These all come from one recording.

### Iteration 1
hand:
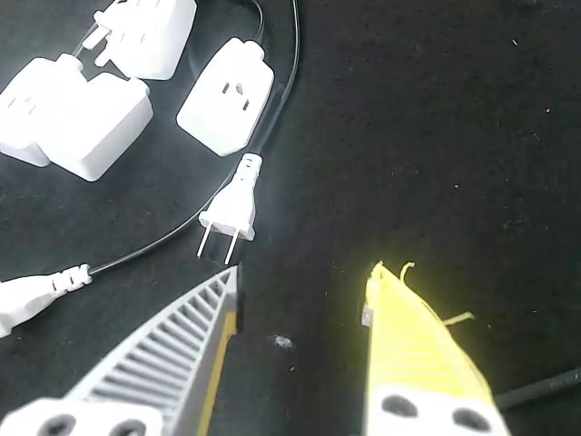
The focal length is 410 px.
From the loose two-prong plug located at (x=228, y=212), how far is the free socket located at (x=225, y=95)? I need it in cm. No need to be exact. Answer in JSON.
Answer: {"result_cm": 5}

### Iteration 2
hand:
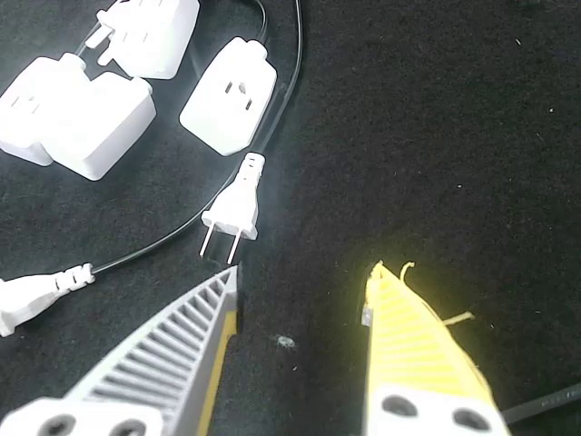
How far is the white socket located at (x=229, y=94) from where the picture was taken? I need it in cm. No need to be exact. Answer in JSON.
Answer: {"result_cm": 18}
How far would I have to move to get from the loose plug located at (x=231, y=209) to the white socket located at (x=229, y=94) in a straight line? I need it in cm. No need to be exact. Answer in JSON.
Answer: {"result_cm": 5}
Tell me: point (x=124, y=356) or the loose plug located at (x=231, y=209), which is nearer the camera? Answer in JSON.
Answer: {"result": "point (x=124, y=356)"}
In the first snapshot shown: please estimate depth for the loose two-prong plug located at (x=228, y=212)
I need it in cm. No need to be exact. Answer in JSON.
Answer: {"result_cm": 18}

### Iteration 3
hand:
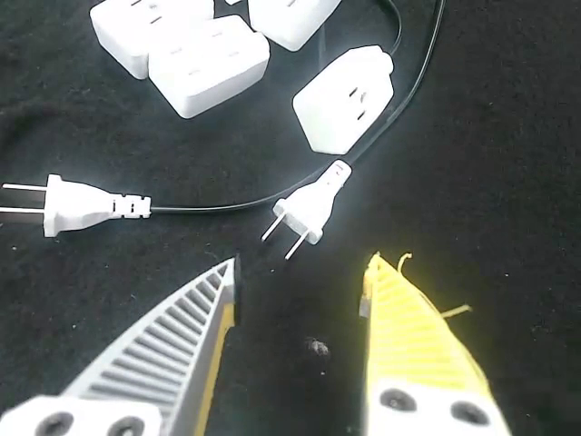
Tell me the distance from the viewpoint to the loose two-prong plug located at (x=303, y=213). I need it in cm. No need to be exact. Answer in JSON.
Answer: {"result_cm": 17}
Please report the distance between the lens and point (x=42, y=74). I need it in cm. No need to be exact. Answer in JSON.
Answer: {"result_cm": 19}
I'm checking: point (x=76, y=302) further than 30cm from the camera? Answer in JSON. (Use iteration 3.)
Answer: {"result": false}

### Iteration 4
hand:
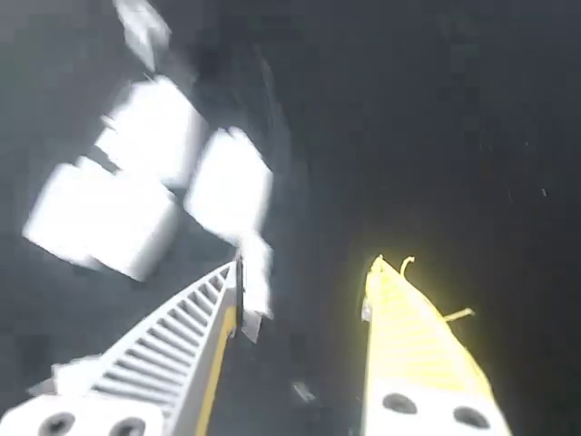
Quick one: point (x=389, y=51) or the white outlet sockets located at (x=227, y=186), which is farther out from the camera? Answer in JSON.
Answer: {"result": "point (x=389, y=51)"}
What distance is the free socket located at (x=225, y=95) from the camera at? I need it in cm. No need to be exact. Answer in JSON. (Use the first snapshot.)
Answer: {"result_cm": 18}
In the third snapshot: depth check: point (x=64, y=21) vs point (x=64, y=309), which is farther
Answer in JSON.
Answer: {"result": "point (x=64, y=21)"}
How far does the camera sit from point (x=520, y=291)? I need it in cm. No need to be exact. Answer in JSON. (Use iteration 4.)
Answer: {"result_cm": 21}
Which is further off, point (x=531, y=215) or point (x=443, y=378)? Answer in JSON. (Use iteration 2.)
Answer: {"result": "point (x=531, y=215)"}
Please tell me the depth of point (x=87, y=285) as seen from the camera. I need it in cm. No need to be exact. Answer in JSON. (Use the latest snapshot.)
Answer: {"result_cm": 25}
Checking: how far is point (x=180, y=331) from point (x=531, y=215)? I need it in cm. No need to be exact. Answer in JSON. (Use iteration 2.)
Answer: {"result_cm": 16}
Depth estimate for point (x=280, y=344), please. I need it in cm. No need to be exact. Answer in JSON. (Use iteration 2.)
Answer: {"result_cm": 17}
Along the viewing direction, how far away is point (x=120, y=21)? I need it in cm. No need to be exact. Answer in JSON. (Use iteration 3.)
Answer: {"result_cm": 18}
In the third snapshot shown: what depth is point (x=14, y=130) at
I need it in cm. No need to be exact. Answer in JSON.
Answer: {"result_cm": 18}
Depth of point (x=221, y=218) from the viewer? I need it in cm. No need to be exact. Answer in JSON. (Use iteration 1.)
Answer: {"result_cm": 17}
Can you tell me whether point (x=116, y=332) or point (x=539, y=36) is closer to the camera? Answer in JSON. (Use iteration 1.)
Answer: {"result": "point (x=116, y=332)"}
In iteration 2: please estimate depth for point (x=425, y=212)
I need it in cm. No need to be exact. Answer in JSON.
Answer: {"result_cm": 19}
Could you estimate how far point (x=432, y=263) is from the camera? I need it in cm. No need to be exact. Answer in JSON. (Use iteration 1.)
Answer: {"result_cm": 18}
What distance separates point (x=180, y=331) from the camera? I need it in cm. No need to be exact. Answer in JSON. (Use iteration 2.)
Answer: {"result_cm": 9}
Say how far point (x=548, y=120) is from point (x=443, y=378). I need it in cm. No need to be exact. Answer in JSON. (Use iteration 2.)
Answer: {"result_cm": 17}
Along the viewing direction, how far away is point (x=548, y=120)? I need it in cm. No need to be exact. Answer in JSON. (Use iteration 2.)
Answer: {"result_cm": 20}
